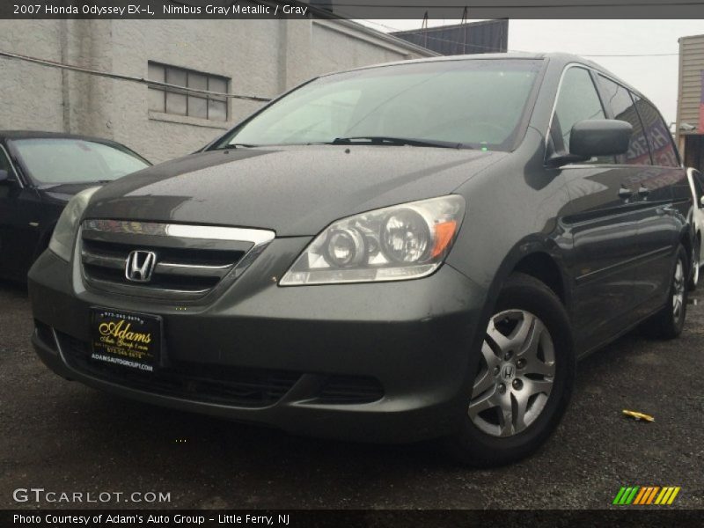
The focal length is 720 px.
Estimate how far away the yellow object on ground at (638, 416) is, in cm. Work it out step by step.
Endpoints: (621, 412), (654, 419)
Physical size ≈ 14.3 cm
Apparent size = sqrt((654 - 621)^2 + (419 - 412)^2) = 34 px
Depth = focal length * physical size / apparent size = 720 * 14.3 / 34 = 302.8 cm
